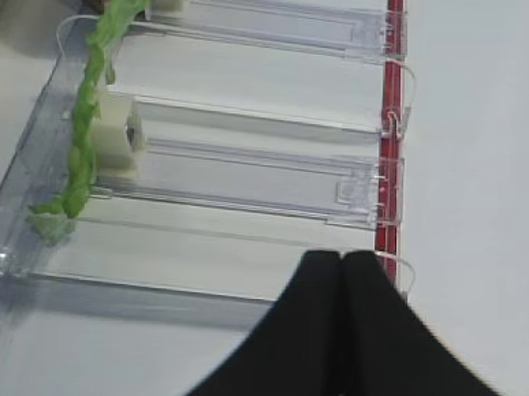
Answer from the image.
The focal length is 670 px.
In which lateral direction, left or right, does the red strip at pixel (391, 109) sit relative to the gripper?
right
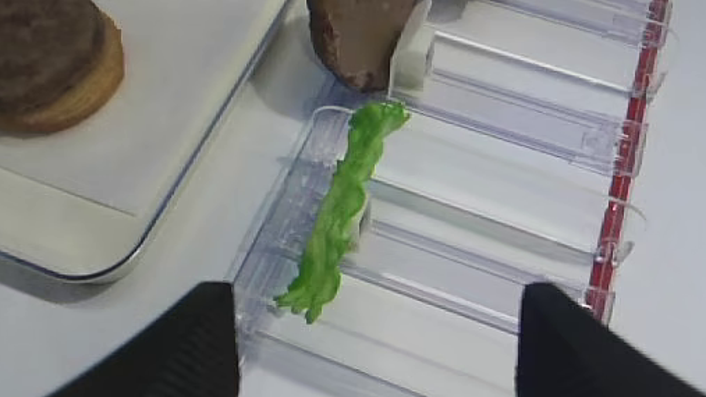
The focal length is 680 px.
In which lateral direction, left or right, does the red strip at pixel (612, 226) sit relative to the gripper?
right
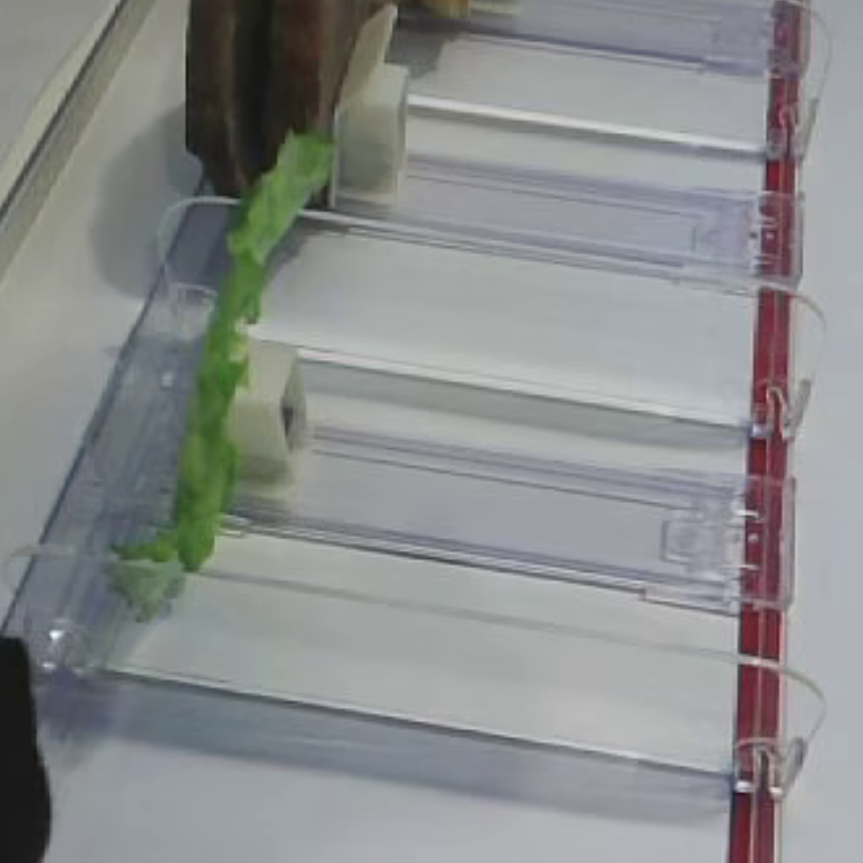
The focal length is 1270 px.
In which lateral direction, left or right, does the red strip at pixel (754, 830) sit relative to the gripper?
right
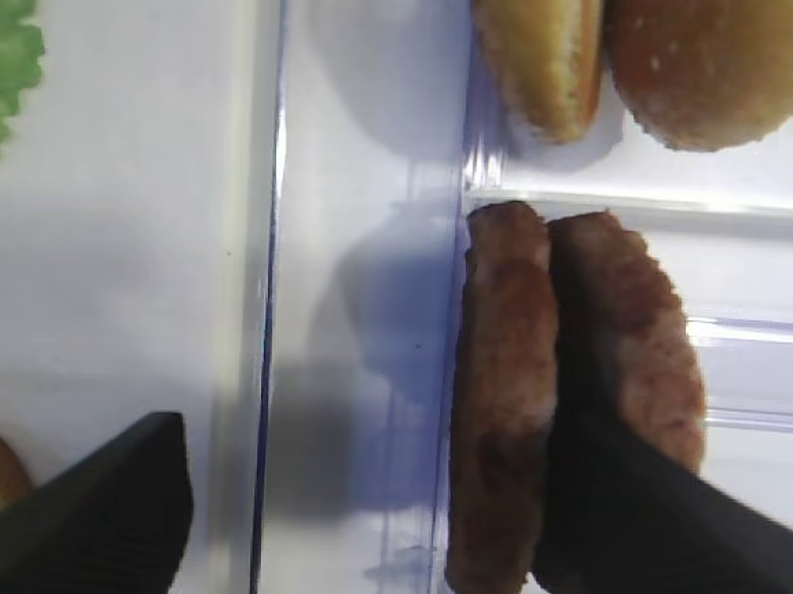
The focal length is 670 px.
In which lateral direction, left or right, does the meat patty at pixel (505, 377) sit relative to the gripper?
right
